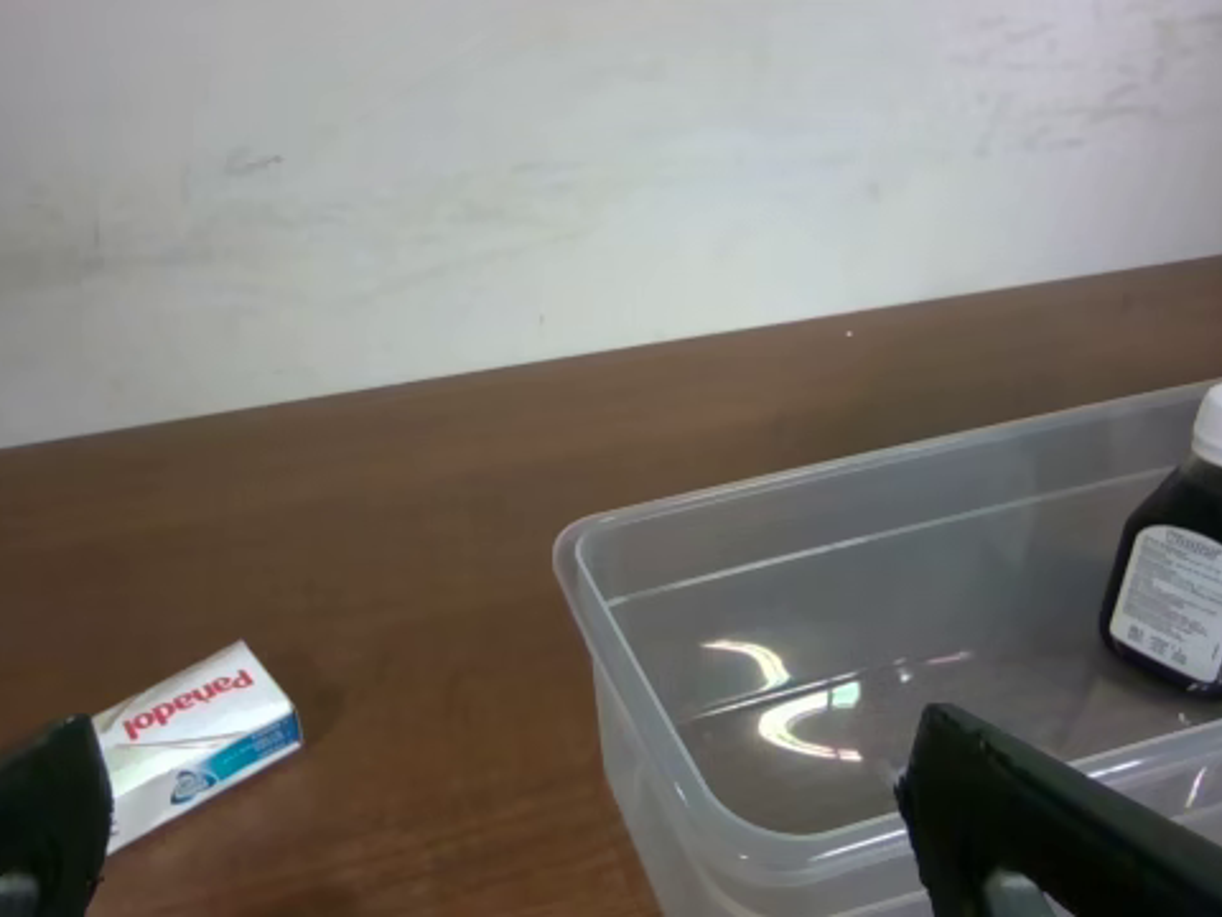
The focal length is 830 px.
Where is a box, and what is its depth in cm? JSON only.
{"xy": [194, 734], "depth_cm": 29.6}
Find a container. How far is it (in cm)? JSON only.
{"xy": [767, 666], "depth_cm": 30.9}
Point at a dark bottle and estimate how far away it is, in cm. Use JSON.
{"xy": [1205, 574], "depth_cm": 27.9}
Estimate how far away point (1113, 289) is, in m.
0.662
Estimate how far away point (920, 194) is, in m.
0.635
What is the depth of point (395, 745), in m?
0.320
